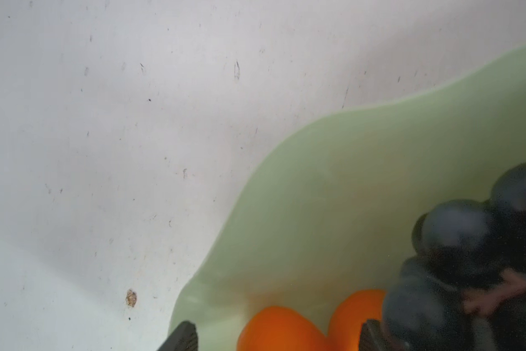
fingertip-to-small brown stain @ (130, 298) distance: 5.2 inches
